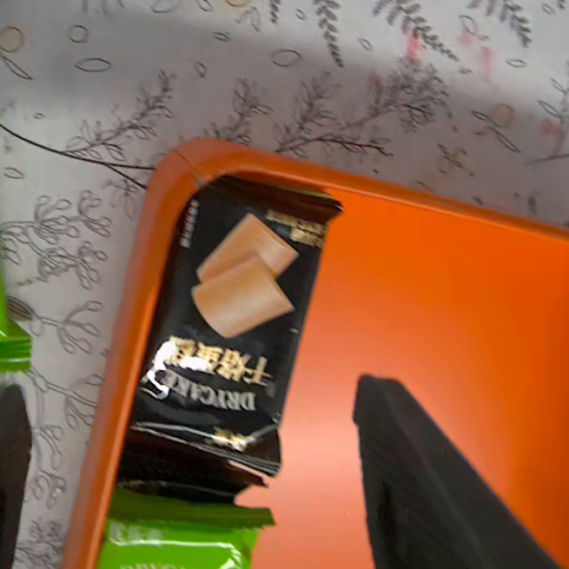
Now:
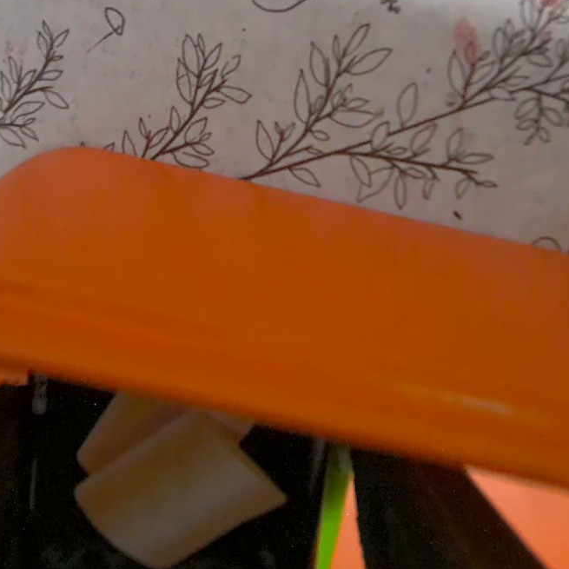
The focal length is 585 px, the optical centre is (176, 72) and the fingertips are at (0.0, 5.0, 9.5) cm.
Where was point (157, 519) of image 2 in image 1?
[229, 311]
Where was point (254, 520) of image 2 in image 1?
[275, 318]
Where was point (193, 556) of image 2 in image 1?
[243, 333]
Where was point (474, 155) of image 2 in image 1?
[382, 140]
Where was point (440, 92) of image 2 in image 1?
[364, 107]
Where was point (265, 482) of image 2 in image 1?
[283, 299]
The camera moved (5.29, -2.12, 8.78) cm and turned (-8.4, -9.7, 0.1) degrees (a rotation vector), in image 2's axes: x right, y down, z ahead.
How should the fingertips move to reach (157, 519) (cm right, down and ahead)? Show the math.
In image 1: (229, 311)
Lens distortion: small
Without the rotation = (229, 311) rotated by (8.4, 9.7, -0.1) degrees = (327, 221)
Shift in y = 221 - 519 = -298 px
Pixels from centre = 221 - 72 = 149 px
Depth = (focal length * move down - pixels from centre * move ahead) / shift = (585 * (-2.12) - 149 * 8.78) / (-298) = (-1240.2 - 1308.22) / (-298) = -2548.42 / (-298) = 8.6 cm
Right of the camera ≈ -0.3 cm
Down from the camera ≈ 6.1 cm
From the fingertips = (right, down, depth) - fingertips = (-0.3, 6.1, 8.6) - (0.0, 5.0, 9.5) = (-0.3, 1.1, -0.9) cm
Would closing now pinch that exact spot? yes
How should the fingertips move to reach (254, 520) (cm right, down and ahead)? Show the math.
In image 1: (275, 318)
Lens distortion: small
Without the rotation = (275, 318) rotated by (8.4, 9.7, -0.1) degrees = (374, 230)
Shift in y = 230 - 520 = -290 px
Pixels from centre = 230 - 72 = 158 px
Depth = (focal length * move down - pixels from centre * move ahead) / shift = (585 * (-2.12) - 158 * 8.78) / (-290) = (-1240.2 - 1387.24) / (-290) = -2627.44 / (-290) = 9.1 cm
Right of the camera ≈ 1.2 cm
Down from the camera ≈ 6.5 cm
From the fingertips = (right, down, depth) - fingertips = (1.2, 6.5, 9.1) - (0.0, 5.0, 9.5) = (1.2, 1.5, -0.4) cm
Would closing now pinch that exact spot? maybe
